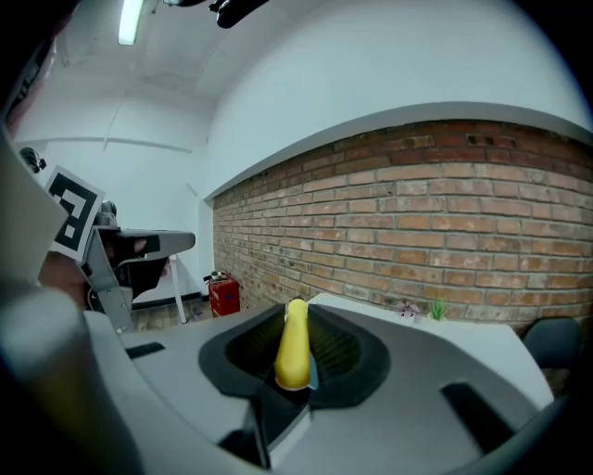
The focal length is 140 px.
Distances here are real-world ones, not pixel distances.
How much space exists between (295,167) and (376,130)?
440 mm

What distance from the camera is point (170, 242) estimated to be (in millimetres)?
131

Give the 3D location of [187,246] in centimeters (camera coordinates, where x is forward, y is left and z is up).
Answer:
(15.9, 14.6, -1.4)

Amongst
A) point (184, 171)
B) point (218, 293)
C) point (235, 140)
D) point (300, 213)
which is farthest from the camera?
point (184, 171)

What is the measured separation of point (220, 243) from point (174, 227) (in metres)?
0.678

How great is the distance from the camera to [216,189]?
3.978 feet

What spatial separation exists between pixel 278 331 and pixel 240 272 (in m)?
1.222

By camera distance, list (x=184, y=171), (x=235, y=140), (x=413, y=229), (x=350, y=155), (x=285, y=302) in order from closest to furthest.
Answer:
1. (x=413, y=229)
2. (x=350, y=155)
3. (x=285, y=302)
4. (x=235, y=140)
5. (x=184, y=171)

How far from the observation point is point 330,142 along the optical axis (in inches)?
20.71

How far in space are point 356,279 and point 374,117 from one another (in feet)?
1.942

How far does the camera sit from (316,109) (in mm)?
450

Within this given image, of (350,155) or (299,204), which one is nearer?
(350,155)

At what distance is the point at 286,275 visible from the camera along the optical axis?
30.96 inches

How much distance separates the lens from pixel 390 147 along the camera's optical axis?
412 millimetres

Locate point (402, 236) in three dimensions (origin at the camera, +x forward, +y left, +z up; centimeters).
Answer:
(41.1, -36.1, -0.1)

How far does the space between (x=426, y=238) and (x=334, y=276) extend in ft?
1.272

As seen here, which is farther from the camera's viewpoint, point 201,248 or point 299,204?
point 201,248

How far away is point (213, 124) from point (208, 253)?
1.794 m

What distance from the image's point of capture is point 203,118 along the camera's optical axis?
1469mm

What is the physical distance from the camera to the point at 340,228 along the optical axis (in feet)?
1.866

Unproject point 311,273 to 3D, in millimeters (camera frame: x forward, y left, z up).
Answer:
(670, -73, -184)

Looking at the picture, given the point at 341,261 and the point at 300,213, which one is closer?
the point at 341,261

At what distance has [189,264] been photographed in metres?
1.576
